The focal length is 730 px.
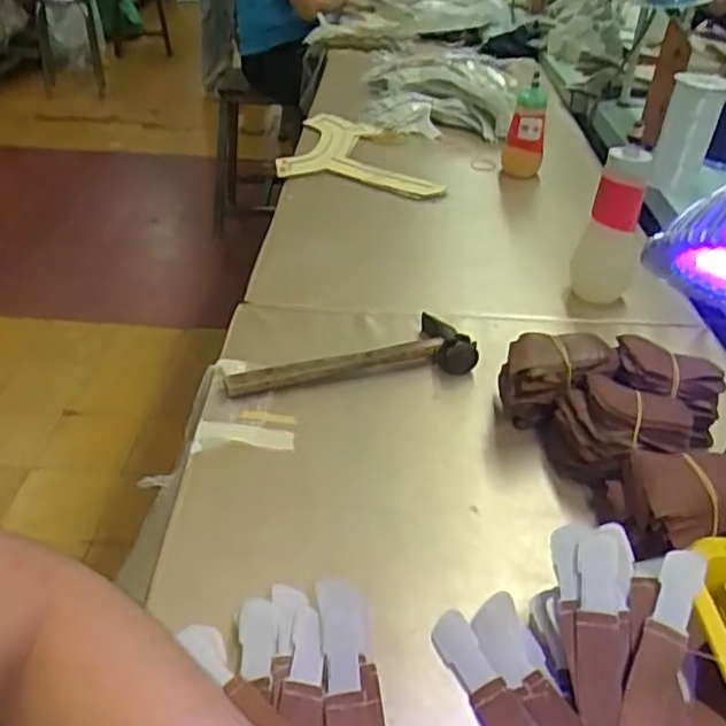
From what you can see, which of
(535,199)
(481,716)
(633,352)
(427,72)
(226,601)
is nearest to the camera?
(481,716)

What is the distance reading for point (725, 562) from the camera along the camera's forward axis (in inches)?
19.73

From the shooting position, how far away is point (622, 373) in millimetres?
628

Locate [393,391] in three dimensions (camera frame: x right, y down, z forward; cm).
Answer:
(2.9, 2.7, 69.4)

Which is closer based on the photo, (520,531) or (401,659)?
(401,659)

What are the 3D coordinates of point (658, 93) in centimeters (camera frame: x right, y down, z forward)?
(49.3, -44.9, 121.2)

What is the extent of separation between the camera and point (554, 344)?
63.4 centimetres

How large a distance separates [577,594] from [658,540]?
0.294ft

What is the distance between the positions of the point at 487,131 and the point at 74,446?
1.140m

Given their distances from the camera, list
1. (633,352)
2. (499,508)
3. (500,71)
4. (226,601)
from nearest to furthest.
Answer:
(226,601), (499,508), (633,352), (500,71)

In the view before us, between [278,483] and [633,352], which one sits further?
[633,352]

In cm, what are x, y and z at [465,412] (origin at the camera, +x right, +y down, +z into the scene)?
(9.4, 4.6, 66.4)

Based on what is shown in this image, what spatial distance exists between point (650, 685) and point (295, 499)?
0.916 ft

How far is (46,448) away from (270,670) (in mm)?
1421

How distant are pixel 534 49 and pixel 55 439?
1.530m

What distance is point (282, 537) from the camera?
53.2 centimetres

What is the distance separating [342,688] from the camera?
43.5 centimetres

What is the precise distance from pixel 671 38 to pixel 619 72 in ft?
0.750

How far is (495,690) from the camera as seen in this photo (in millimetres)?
438

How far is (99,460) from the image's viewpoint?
1.655 meters

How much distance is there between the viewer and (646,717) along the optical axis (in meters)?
0.407

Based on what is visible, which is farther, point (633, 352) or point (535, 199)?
point (535, 199)

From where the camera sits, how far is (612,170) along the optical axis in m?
0.801
